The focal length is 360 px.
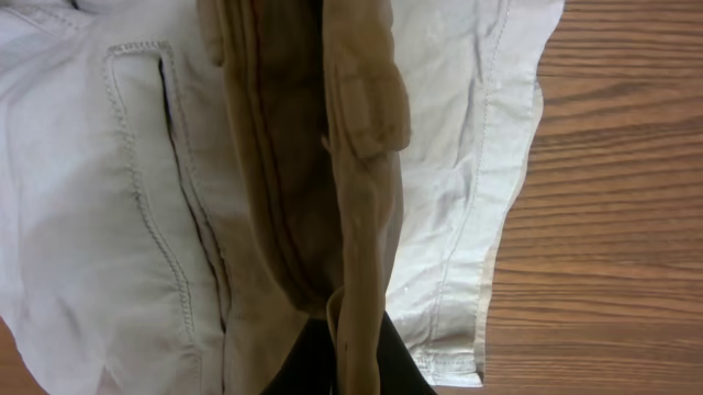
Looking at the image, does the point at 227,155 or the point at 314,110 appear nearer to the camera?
the point at 314,110

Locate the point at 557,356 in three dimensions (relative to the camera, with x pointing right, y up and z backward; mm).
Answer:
(160, -123, -276)

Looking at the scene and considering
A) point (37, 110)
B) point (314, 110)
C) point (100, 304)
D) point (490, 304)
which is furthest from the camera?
point (490, 304)

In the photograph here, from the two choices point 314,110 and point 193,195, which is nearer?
point 314,110

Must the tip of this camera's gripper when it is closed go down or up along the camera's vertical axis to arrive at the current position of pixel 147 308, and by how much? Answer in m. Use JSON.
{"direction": "down", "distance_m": 0.035}

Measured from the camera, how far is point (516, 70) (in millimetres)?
197

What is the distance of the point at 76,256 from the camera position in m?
0.21

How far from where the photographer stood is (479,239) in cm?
23.1

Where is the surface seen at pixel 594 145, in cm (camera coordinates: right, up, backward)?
(14.6, 3.2, -21.3)

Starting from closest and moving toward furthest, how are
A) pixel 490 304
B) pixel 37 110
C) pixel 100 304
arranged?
pixel 37 110 → pixel 100 304 → pixel 490 304

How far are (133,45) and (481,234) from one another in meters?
0.23

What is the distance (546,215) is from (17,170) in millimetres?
320

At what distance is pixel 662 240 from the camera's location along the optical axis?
0.24 metres

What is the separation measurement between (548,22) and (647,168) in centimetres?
11.3

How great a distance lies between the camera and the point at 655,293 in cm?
25.5

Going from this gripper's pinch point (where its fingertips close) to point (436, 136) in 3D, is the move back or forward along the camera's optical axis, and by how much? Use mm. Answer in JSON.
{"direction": "forward", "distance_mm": 112}

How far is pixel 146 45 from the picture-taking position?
0.18 meters

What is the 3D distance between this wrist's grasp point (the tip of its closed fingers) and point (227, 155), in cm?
13.6

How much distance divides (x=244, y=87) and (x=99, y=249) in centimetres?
13.9

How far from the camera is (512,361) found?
0.28 m

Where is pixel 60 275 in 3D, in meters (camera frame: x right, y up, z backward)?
(-0.179, -0.047, -0.216)

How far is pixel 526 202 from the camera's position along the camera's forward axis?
22.6cm

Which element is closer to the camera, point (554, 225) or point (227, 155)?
point (227, 155)

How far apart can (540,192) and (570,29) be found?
9.4cm

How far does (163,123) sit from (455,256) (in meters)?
0.19

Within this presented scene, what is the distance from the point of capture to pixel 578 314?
0.855 feet

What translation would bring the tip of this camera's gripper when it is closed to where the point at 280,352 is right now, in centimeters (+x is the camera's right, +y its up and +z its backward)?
(-4.2, -5.8, -11.6)
